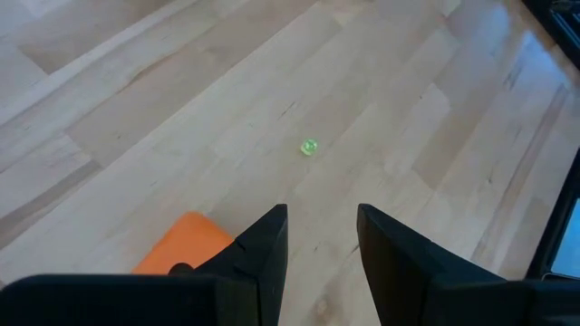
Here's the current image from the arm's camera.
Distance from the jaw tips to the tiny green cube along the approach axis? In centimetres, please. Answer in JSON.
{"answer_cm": 21.8}
